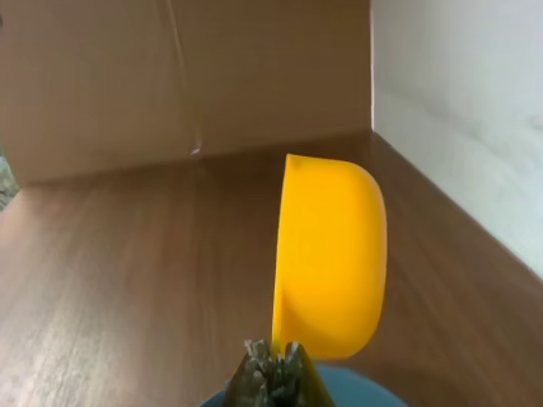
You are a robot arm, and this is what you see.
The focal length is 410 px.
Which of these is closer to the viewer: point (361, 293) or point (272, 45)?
point (361, 293)
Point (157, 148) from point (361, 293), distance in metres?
0.887 meters
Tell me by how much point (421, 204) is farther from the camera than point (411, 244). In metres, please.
0.096 meters
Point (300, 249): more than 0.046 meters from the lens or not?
yes
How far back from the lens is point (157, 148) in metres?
0.936 meters
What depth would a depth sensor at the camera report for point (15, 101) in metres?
0.858 meters
